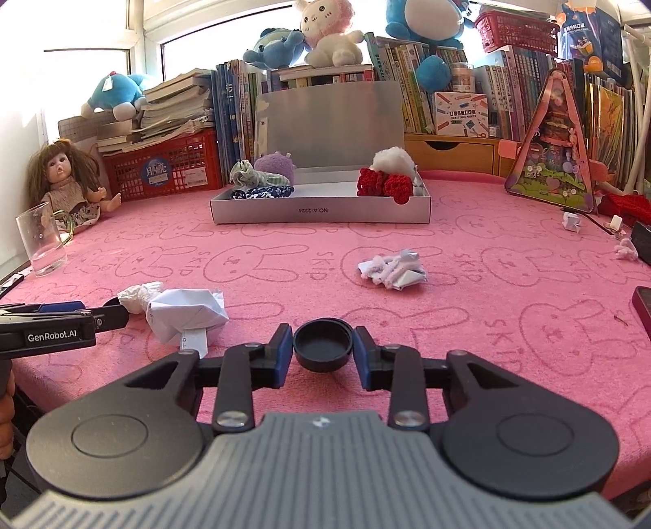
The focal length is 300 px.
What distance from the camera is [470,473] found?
3.8 centimetres

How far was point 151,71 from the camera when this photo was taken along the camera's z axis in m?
0.769

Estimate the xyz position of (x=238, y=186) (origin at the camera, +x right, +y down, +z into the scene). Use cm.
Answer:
(-13.3, -11.5, 46.2)

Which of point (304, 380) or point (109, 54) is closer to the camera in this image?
point (304, 380)

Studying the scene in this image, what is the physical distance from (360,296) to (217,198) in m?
0.291

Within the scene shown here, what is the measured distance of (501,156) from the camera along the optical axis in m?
0.480

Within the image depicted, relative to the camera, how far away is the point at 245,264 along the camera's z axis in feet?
0.974

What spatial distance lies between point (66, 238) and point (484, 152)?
84.3cm

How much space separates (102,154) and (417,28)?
34.10 inches

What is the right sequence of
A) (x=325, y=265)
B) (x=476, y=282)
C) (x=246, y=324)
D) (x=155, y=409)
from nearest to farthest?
(x=155, y=409), (x=246, y=324), (x=476, y=282), (x=325, y=265)

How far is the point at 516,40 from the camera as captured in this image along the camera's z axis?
1.459ft

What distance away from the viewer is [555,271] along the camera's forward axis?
0.234m

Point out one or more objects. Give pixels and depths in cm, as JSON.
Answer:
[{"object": "black lid", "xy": [323, 344], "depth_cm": 15.3}]

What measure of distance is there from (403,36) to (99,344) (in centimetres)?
75.2

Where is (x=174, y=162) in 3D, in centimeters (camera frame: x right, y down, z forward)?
(-35.8, -23.3, 65.0)

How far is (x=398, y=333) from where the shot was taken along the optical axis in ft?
0.637

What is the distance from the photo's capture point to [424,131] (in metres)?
0.612

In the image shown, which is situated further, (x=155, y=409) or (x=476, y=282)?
(x=476, y=282)
